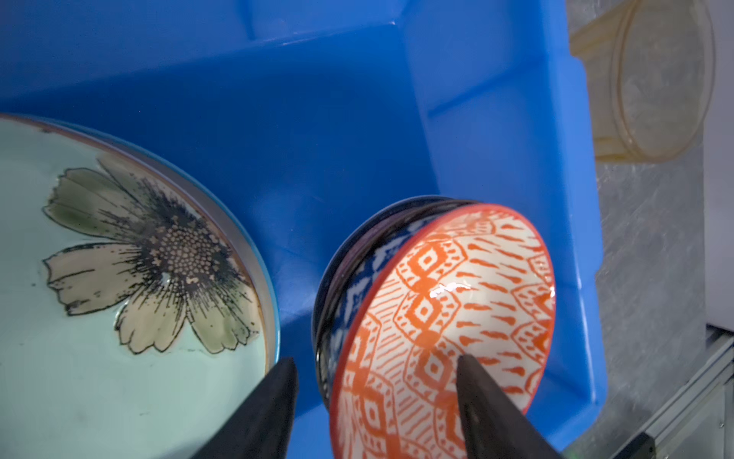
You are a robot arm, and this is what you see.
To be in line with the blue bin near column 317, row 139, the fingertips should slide 3 cm to the left.
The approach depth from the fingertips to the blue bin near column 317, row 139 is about 11 cm.
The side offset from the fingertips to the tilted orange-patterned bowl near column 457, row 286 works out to 5 cm to the right.
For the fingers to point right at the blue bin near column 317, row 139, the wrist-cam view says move up.
